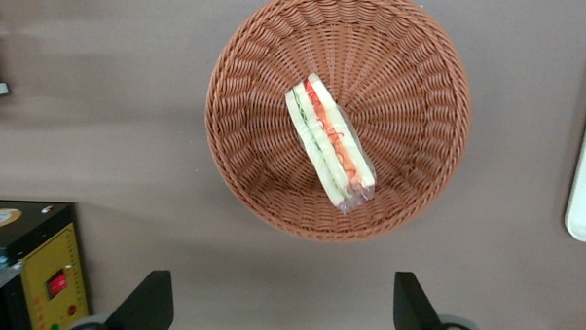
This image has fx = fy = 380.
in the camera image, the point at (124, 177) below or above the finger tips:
above
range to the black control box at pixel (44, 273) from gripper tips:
431 mm
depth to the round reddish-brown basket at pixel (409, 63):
443 mm
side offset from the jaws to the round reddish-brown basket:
126 mm to the right
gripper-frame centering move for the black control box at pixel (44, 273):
309 mm to the left, 134 mm down
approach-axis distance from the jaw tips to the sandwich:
225 mm
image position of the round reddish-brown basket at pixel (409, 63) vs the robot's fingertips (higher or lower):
higher
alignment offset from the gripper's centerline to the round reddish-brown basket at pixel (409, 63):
126 mm to the right, 112 mm up
